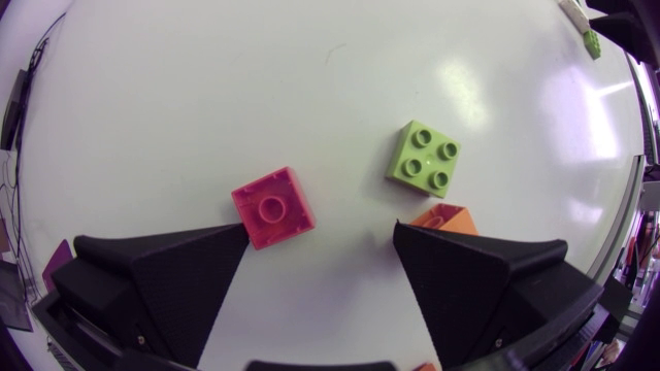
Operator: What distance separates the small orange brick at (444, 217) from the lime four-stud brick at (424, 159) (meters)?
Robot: 0.034 m
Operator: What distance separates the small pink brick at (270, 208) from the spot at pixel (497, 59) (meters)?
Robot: 0.194 m
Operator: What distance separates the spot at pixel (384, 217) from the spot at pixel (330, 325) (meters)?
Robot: 0.077 m
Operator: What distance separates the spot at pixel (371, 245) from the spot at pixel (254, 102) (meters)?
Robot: 0.109 m
